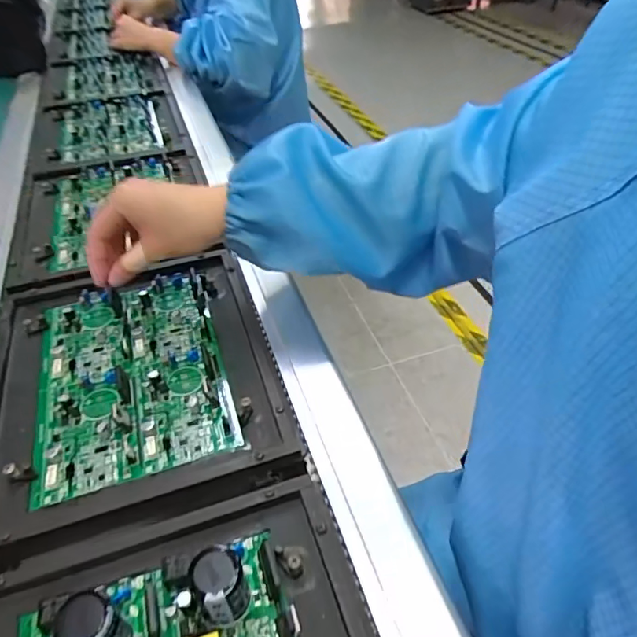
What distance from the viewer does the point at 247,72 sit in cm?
99.5

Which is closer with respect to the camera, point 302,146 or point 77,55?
point 302,146

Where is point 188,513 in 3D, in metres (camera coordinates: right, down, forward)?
(-0.087, 0.131, 0.335)

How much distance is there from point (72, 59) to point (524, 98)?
3.473 feet

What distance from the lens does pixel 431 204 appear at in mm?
432

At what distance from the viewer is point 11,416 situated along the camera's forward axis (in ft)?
1.29

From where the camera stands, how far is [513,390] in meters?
0.29

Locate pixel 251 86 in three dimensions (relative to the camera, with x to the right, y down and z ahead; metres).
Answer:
(-0.139, -0.481, 1.032)

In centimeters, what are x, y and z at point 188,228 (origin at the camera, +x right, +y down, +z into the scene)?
(-11.0, -7.6, 42.2)

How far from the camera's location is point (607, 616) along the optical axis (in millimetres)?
248

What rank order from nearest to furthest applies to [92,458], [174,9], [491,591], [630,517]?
[630,517] < [491,591] < [92,458] < [174,9]

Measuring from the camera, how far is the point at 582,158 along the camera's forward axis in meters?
0.25

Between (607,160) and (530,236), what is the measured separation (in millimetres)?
51

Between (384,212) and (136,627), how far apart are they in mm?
341

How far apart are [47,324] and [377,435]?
90.9 cm

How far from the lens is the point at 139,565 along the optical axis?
317mm

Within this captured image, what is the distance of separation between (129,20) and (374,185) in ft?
2.96

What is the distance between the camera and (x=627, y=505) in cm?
24.0

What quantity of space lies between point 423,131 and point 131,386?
0.34 metres

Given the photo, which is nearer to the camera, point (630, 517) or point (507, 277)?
point (630, 517)

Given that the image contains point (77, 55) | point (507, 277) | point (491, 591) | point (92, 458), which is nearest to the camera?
point (507, 277)

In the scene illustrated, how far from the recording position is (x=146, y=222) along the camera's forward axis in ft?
1.35

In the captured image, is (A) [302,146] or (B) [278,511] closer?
(B) [278,511]
